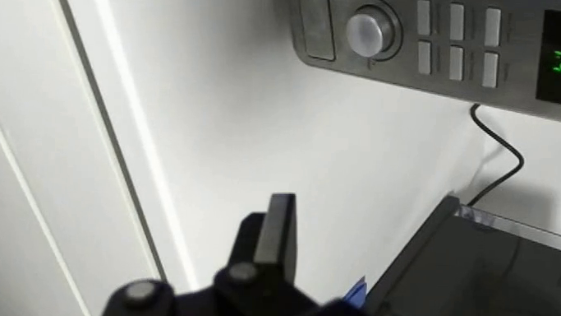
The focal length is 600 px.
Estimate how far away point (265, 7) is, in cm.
41.2
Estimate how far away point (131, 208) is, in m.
0.427
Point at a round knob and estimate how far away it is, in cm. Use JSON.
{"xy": [371, 30], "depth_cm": 36.8}
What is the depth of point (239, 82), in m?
0.408
